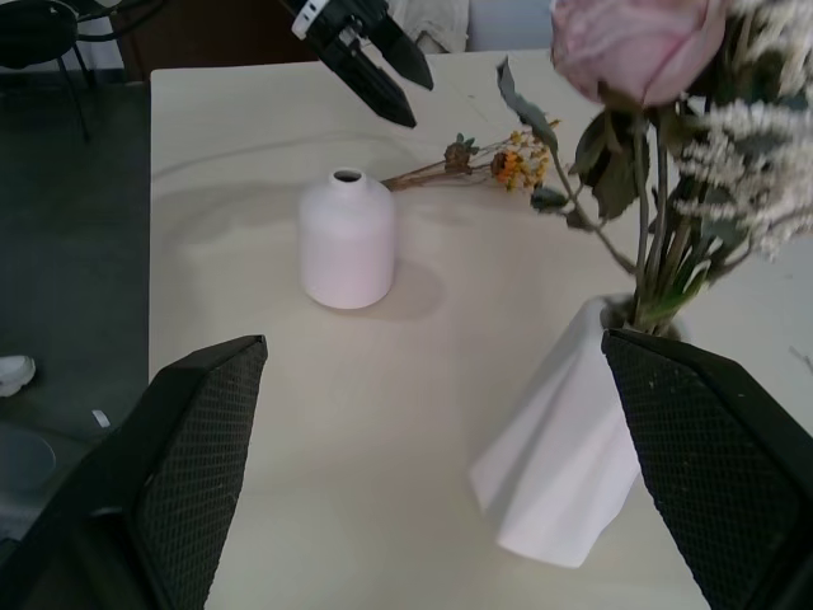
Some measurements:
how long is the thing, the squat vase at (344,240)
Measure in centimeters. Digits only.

10.4

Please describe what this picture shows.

The picture shows a pale tabletop seen between two dark gripper fingers, with a rounded white vase, a faceted white vase holding a pink flower and other stems, some dried orange flowers, and another black gripper at the top.

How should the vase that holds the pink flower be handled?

Gently, keeping it upright.

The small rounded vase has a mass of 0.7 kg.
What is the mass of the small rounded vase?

The small rounded vase has a mass of 0.7 kg.

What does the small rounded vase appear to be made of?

Ceramic, by its appearance.

